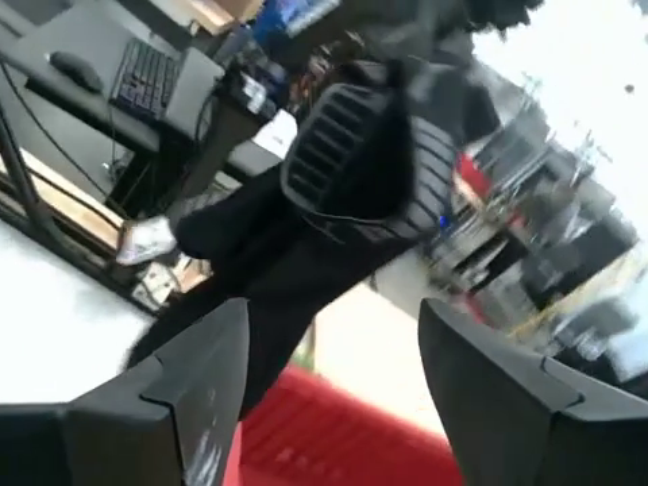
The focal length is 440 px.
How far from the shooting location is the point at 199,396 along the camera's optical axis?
67 millimetres

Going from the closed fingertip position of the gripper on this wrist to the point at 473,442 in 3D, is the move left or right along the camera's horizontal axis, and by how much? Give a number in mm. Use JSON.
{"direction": "right", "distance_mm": 25}

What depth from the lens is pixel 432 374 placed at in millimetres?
98

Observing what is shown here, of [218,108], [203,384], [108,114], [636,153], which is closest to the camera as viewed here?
[203,384]

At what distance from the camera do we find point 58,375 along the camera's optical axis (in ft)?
1.84

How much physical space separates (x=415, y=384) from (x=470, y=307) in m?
3.46

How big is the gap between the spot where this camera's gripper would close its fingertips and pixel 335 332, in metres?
0.97

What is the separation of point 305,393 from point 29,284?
1.449ft

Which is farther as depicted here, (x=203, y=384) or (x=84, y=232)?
(x=84, y=232)

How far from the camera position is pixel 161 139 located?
1012mm

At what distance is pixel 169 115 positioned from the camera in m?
1.01

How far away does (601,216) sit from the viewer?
409.8 centimetres

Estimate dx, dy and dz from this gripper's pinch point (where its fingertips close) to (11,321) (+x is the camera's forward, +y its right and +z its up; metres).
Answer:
(0.451, -0.430, -0.089)

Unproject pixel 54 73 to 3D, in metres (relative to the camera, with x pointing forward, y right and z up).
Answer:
(0.912, -0.594, 0.374)

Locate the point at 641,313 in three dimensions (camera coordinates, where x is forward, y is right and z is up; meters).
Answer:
(4.066, 2.820, -0.632)

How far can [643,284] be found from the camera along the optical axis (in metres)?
4.06

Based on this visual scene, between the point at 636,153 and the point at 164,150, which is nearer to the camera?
the point at 164,150

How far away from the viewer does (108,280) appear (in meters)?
0.71

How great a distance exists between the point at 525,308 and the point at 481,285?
0.44 meters

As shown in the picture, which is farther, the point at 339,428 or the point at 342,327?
the point at 342,327

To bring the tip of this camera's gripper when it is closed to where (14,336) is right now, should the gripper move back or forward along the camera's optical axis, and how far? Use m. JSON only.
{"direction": "forward", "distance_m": 0.440}

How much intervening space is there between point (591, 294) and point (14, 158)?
4628mm

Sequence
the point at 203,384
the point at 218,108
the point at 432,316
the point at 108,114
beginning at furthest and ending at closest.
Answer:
the point at 108,114
the point at 218,108
the point at 432,316
the point at 203,384

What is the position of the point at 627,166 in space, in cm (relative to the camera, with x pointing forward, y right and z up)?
(402.4, 266.1, 67.3)

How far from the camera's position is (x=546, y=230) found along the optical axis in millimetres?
4208

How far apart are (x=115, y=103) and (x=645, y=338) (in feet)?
15.39

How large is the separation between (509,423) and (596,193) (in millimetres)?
4714
